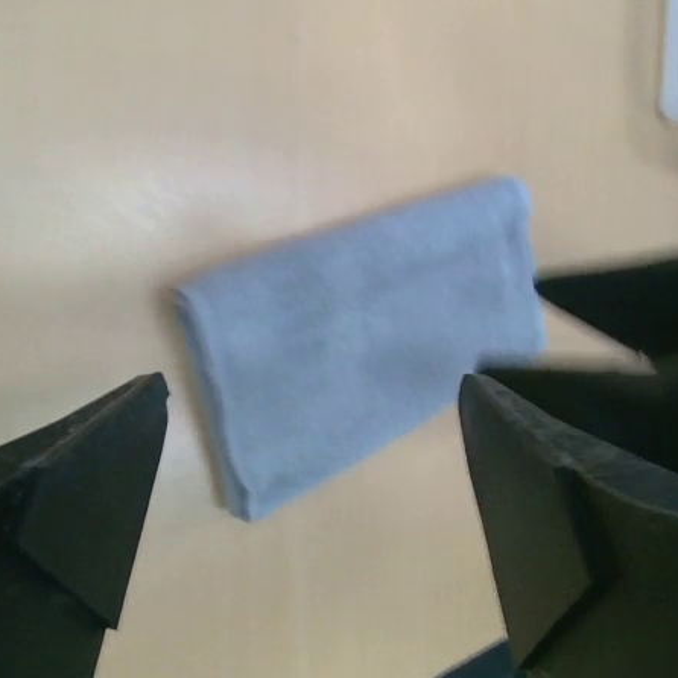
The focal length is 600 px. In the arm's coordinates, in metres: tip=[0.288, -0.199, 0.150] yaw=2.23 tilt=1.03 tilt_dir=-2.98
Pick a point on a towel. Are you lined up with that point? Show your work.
Towel: at (362, 338)
Going straight down, the gripper lands at: (124, 350)
Error right in the image ≈ 0.136 m
Error up in the image ≈ -0.001 m
Image right, in the arm's axes = (cos(yaw), sin(yaw)) = (cos(2.23), sin(2.23)) = (-0.612, 0.790)
Image up, in the arm's axes = (-sin(yaw), cos(yaw)) = (-0.790, -0.612)
Move = error right × image right + error up × image up = 0.136 × (-0.612, 0.790) + (-0.001) × (-0.790, -0.612) = (-0.082, 0.108) m
Goal = tip + move = (0.288, -0.199) + (-0.082, 0.108) = (0.206, -0.091) m
Distance to move = √((-0.082)² + 0.108²) = 0.136 m
Lined up (within 0.02 m)? 0.136 ≥ 0.02, so no
